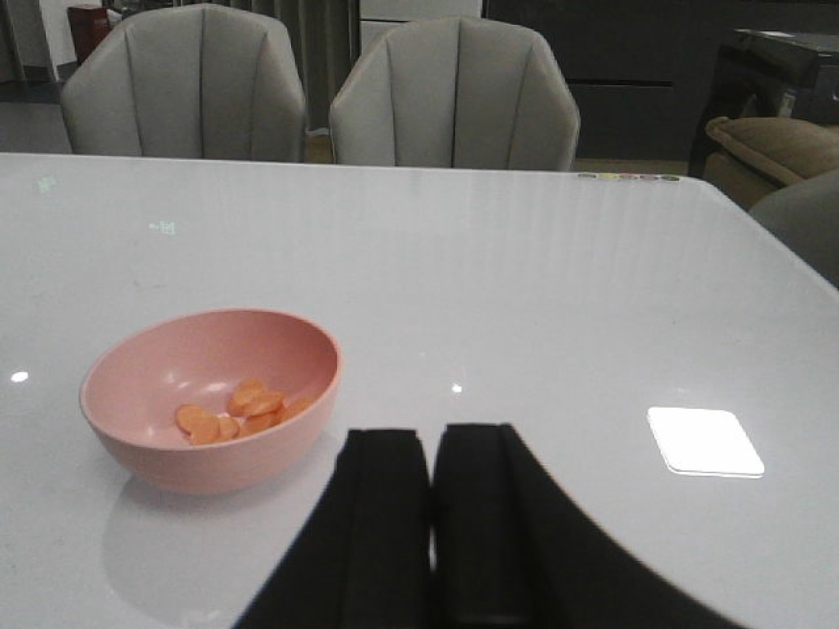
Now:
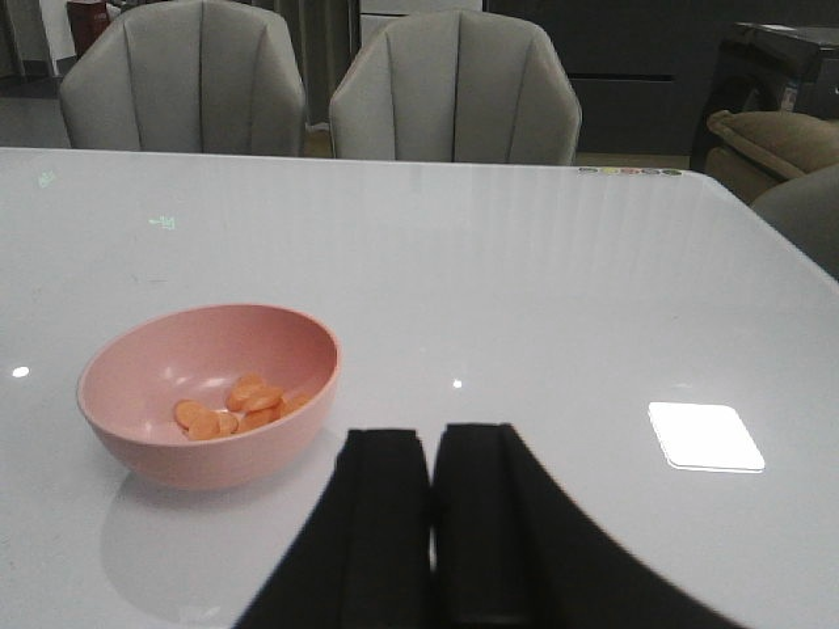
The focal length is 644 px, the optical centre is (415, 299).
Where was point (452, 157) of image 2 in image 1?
[452, 163]
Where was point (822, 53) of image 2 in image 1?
[820, 59]
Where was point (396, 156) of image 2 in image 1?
[396, 162]
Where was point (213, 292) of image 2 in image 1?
[213, 297]
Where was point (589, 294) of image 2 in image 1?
[588, 299]
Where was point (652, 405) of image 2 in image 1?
[651, 410]
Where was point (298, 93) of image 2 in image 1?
[298, 99]
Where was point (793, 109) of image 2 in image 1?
[792, 115]
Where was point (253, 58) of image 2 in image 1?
[254, 64]
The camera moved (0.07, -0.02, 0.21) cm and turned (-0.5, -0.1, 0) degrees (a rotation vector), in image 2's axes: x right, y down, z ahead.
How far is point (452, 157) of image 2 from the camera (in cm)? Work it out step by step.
In image 1: (452, 163)
Lens distortion: small
Corrected for the turn = (452, 163) rotated by (0.5, 0.1, 0) degrees = (453, 157)
Shift in x = 453 - 452 = 1 px, too small to triangulate
Depth ≈ 132.5 cm
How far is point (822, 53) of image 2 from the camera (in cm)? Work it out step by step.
In image 1: (820, 59)
Lens distortion: small
Corrected for the turn = (820, 59) rotated by (0.5, 0.1, 0) degrees = (823, 52)
Shift in x = 823 - 822 = 1 px, too small to triangulate
Depth ≈ 153.7 cm
